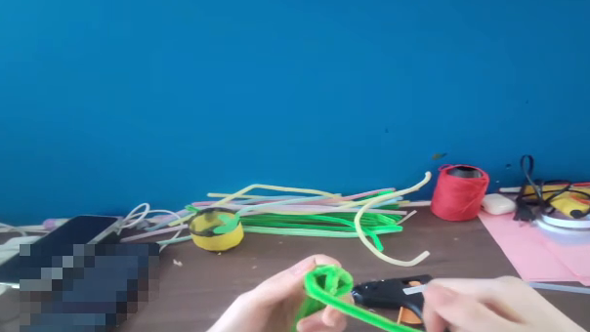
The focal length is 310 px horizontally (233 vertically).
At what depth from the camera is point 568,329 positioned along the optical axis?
0.395 feet

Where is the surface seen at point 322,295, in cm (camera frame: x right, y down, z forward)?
(1.4, 9.2, 15.4)

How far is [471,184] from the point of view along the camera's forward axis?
15.14 inches

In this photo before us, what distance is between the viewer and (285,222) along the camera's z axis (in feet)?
1.461

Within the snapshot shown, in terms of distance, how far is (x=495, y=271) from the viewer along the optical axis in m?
0.301

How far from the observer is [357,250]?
372 millimetres

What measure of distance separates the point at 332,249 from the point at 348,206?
0.093 metres

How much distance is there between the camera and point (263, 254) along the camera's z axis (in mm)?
393

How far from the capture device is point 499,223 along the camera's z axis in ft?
1.292

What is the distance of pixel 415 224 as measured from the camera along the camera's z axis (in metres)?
0.420

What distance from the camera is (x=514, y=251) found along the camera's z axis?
1.083 feet

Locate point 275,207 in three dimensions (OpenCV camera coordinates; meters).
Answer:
(-0.029, 0.080, 0.456)

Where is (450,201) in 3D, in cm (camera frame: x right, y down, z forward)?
(21.3, 6.2, 40.2)
